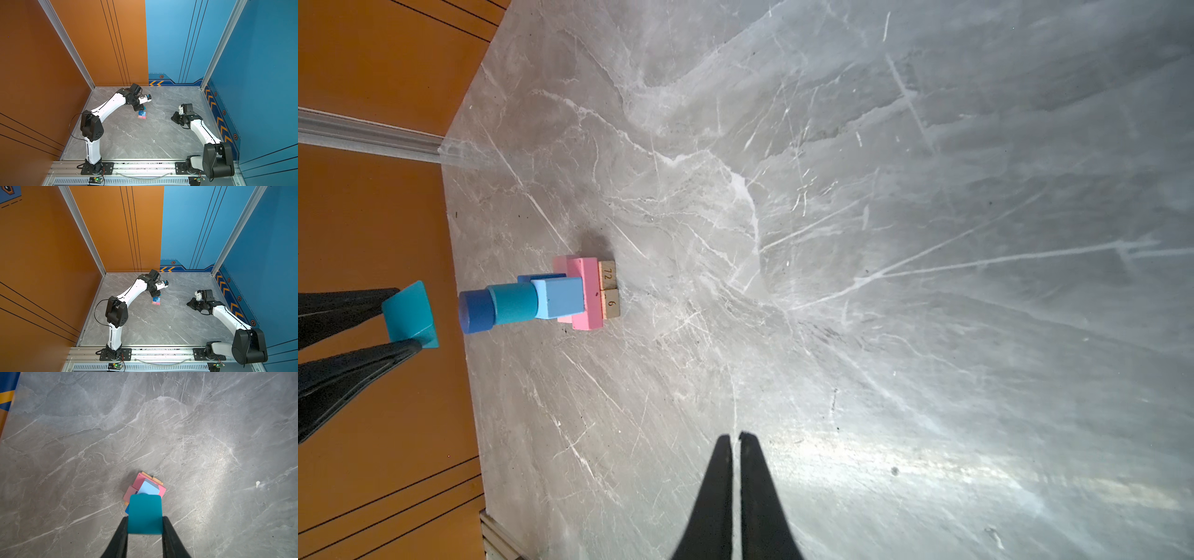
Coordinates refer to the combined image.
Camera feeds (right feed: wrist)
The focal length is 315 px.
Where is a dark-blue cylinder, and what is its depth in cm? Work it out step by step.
Pixel: (475, 309)
Edge pixels: (475, 290), (479, 331)
Apparent size = √((479 − 475)² + (331 − 290)²) = 41 px
Physical size ≈ 2.9 cm
Distance = focal length × physical size / apparent size = 315 × 2.9 / 41 = 22.3 cm
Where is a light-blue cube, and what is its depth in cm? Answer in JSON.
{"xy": [560, 297], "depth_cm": 26.0}
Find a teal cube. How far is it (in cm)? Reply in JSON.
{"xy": [410, 316], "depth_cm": 19.3}
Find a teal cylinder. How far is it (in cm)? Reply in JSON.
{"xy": [514, 304], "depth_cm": 24.6}
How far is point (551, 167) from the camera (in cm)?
36.0
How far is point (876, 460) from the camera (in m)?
0.164
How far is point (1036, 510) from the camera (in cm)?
12.7
